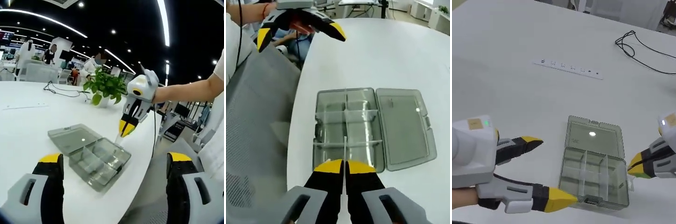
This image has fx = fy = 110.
Operator: Can you tell me whether point x=353, y=80 or point x=400, y=47 is closer to the camera?
A. point x=400, y=47 B. point x=353, y=80
Robot: B.
Operator: What's the range from the camera to the box @ x=347, y=124?
A. 112 mm B. 238 mm
Robot: B.
Operator: Camera distance of point x=289, y=122?
A. 297 mm B. 1204 mm C. 598 mm
Robot: A.
Operator: Which of point x=332, y=41 and point x=373, y=132 is at the greater distance from the camera?
A. point x=373, y=132 B. point x=332, y=41
Robot: B.
Operator: depth from camera for point x=412, y=117
A. 117 mm B. 68 mm C. 345 mm D. 200 mm
Robot: D.
Operator: Report the depth value at point x=333, y=158.
A. 458 mm B. 213 mm C. 983 mm D. 99 mm
Robot: B.
Operator: Determine the distance from point x=412, y=117 to point x=332, y=41.
A. 277 mm B. 407 mm
Robot: B.
